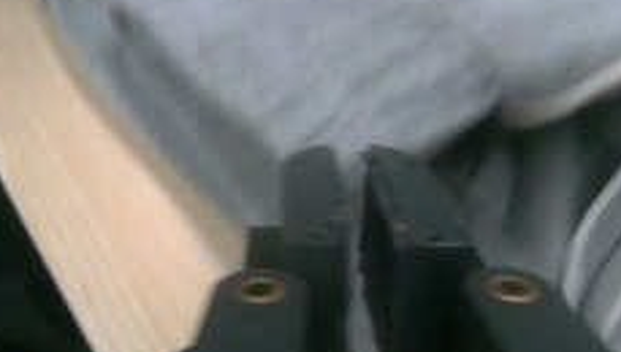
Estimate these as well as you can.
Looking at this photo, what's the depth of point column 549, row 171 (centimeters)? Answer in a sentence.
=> Its depth is about 17.4 cm.
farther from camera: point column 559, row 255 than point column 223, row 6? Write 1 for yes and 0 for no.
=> 0
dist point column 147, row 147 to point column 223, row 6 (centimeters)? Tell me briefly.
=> Best guess: 6.5 cm.
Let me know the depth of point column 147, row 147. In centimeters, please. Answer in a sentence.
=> I'd say 19.8 cm.
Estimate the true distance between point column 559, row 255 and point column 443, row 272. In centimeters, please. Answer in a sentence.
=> The distance is about 9.6 cm.
